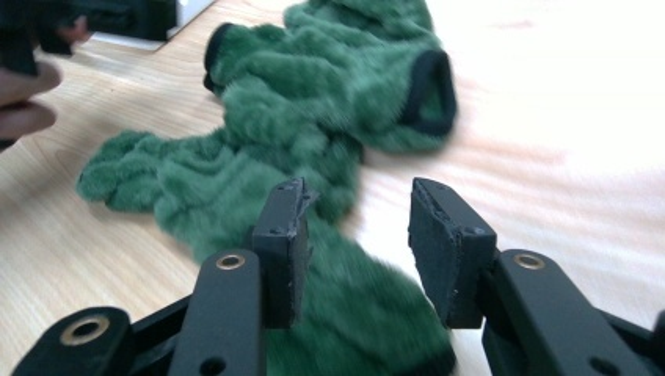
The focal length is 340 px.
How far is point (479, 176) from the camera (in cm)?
16.4
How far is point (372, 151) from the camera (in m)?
0.190
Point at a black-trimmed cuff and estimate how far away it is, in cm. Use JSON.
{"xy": [427, 90], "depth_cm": 17.5}
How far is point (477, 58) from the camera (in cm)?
21.2
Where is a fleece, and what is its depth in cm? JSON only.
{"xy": [314, 118], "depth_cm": 18.1}
